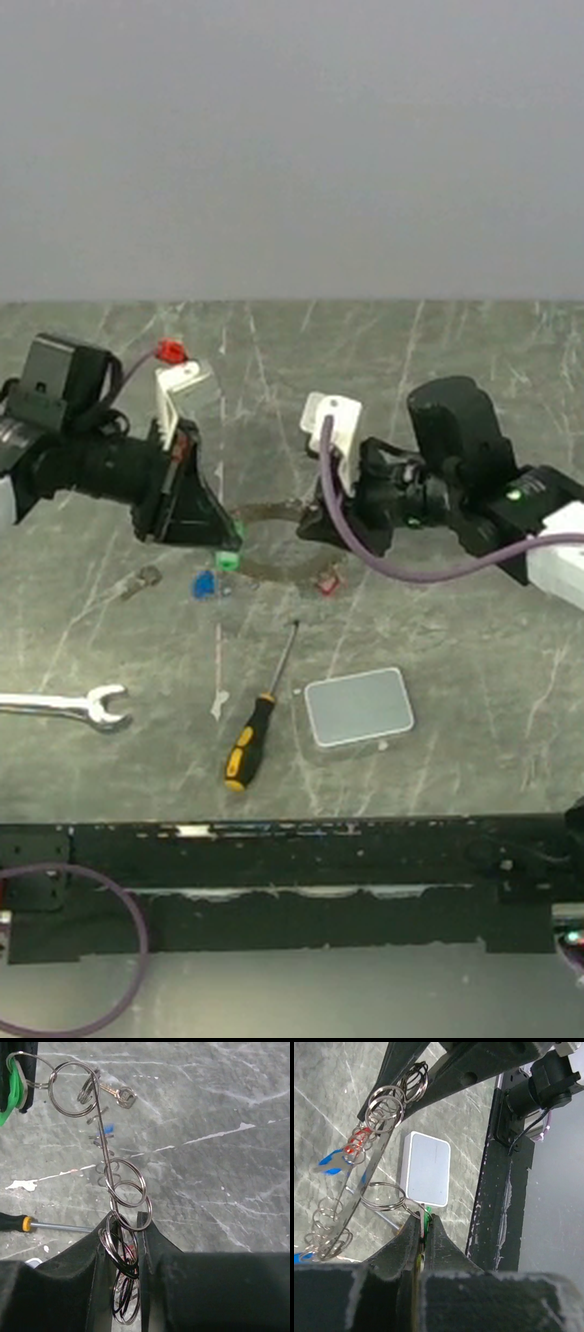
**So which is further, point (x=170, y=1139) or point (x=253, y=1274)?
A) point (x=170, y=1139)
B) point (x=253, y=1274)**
A)

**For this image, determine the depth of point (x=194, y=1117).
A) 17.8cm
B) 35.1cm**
B)

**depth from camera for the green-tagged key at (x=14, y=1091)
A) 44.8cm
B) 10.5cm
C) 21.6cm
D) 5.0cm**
B)

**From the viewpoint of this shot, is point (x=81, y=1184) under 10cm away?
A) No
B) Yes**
A)

